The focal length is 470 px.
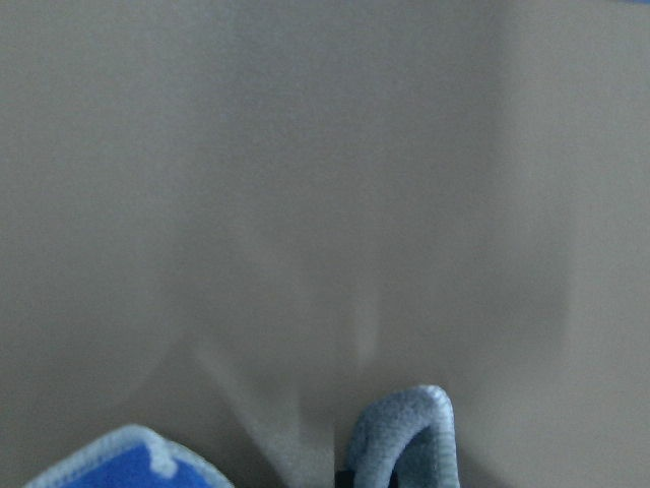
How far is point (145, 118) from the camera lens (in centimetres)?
13.8

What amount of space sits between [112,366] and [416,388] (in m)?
0.097

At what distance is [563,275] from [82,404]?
161 millimetres

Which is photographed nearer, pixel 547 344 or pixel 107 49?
pixel 107 49

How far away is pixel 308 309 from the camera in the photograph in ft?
0.493

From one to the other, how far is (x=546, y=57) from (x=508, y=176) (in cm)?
3.9

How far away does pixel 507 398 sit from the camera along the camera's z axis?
16.1 cm

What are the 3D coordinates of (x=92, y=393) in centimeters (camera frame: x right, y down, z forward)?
(-7.3, 4.7, 14.6)

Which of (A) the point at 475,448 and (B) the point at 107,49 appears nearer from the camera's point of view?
(B) the point at 107,49

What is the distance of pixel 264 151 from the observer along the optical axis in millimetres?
143

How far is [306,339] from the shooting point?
151mm

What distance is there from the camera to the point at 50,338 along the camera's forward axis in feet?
0.470

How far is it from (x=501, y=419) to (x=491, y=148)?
0.300 ft

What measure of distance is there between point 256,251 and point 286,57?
5.9 centimetres

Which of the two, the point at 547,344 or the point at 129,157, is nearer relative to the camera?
the point at 129,157

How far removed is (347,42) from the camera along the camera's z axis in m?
0.141

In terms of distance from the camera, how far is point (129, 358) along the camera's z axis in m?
0.146

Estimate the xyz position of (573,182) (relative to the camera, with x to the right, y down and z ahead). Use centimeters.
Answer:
(8.1, -2.0, 15.4)

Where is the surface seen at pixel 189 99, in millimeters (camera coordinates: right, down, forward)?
(-40, -42, 139)

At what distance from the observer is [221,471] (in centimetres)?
15.4

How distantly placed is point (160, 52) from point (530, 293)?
138 mm
